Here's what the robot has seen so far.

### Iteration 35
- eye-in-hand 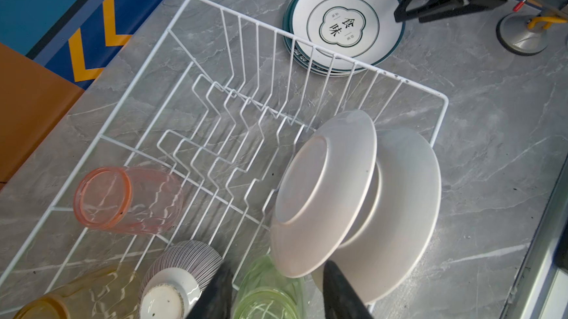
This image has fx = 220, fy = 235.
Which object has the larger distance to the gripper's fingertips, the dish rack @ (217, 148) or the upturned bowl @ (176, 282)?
the dish rack

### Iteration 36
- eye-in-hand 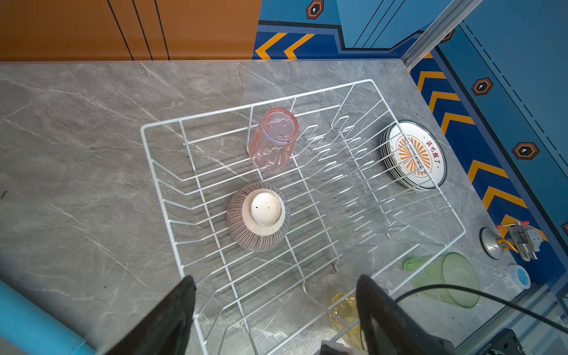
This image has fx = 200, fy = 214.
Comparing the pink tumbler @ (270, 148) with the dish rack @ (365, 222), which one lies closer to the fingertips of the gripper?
the pink tumbler
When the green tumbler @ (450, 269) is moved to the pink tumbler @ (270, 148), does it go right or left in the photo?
left
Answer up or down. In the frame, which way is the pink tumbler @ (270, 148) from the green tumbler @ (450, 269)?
up
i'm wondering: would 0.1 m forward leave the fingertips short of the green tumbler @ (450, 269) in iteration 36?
yep
